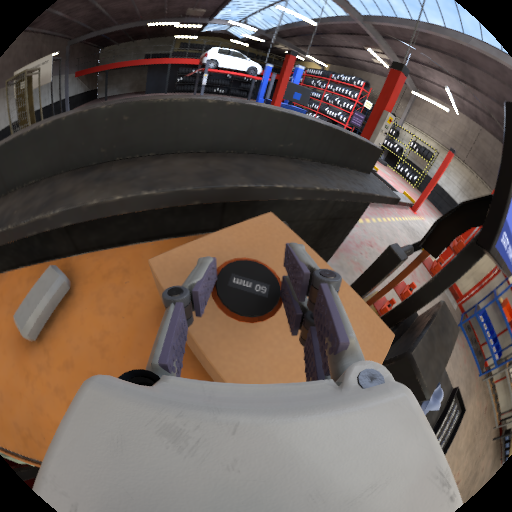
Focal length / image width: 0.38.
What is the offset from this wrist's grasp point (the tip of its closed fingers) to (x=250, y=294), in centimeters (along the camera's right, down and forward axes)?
(0.0, 1.2, 1.6)

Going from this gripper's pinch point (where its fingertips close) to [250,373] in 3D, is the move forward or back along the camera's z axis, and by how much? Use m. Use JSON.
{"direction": "forward", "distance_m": 0.021}

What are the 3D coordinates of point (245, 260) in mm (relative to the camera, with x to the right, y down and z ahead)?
(-9, 4, 165)

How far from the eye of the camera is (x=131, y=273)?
29.3cm

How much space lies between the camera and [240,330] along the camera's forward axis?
175 millimetres

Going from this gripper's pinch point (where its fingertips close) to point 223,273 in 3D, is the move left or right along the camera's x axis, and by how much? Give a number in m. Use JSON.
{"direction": "left", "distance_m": 0.021}

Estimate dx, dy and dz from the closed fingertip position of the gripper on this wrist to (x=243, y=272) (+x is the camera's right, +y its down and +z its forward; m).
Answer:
(-0.006, -0.003, 0.027)

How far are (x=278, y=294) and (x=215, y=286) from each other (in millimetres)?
49

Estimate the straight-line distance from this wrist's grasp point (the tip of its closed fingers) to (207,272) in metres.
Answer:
0.029

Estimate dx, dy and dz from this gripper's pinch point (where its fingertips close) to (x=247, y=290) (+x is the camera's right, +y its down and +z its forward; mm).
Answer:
(-2, 10, 17)

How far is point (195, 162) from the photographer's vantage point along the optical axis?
15.27 inches

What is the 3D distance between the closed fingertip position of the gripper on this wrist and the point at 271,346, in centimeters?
8.3

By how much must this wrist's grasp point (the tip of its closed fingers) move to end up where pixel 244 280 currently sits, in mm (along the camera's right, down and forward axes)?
(-5, 3, 22)

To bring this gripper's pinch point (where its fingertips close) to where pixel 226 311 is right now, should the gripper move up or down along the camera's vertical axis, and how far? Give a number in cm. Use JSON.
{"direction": "down", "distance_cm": 2.3}

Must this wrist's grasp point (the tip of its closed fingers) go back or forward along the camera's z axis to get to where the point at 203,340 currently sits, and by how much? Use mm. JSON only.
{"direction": "forward", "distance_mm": 31}

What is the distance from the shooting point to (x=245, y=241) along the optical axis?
0.824 feet

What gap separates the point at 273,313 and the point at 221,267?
0.056 m

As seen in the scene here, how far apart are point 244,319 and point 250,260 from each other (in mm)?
53

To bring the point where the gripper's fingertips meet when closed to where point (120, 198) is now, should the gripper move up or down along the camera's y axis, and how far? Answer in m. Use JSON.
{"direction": "up", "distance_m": 0.115}

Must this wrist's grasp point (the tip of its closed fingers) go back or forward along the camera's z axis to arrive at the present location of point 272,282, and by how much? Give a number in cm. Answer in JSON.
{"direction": "forward", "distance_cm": 2.8}
